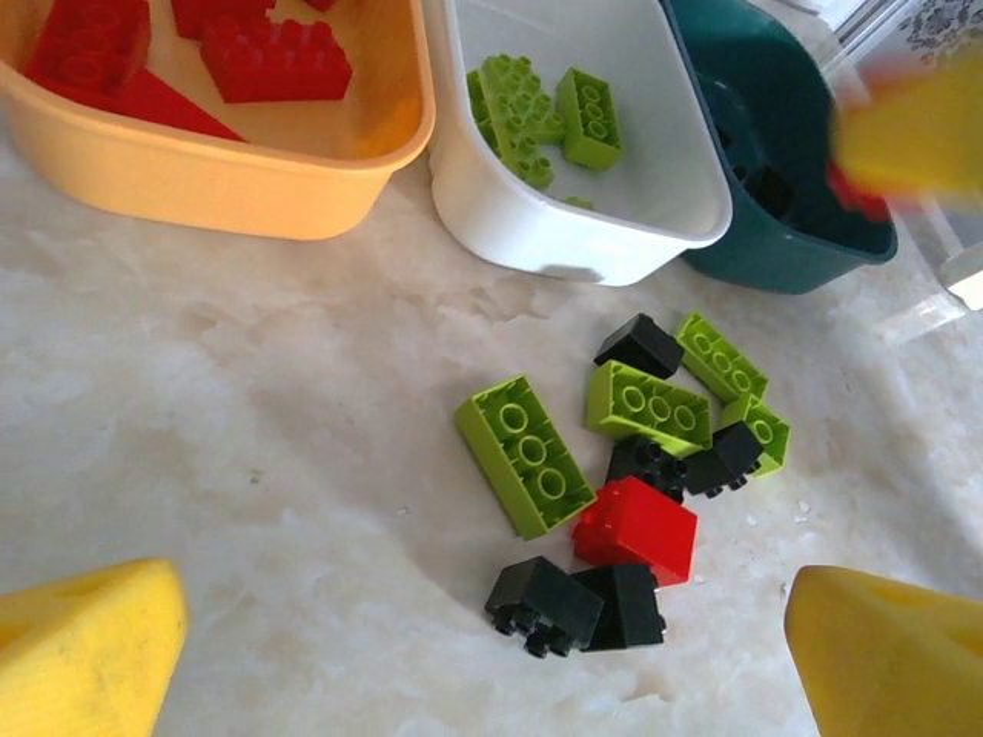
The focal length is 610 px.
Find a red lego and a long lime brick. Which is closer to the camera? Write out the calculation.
Red lego: at (261, 60), depth ≈ 28.0 cm
Long lime brick: at (519, 452), depth ≈ 25.3 cm
Comparison: 25.3 < 28.0
Answer: long lime brick
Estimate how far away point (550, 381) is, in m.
0.304
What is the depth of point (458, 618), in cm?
23.4
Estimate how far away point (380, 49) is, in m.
0.308
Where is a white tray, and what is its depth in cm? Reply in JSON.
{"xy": [664, 198], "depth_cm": 36.6}
